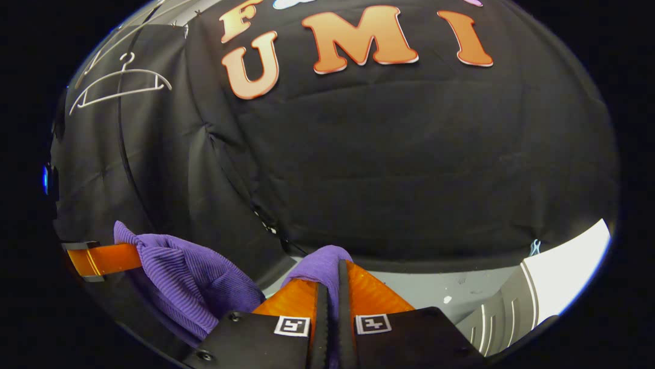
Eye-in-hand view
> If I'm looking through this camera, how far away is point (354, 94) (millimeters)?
604 millimeters.
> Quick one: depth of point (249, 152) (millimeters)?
895 millimeters.
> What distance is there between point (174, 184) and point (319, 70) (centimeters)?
88.8 centimeters.
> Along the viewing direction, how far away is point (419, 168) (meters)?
0.672 meters.
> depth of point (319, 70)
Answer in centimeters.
58.4 centimeters.
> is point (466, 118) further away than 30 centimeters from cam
Yes.
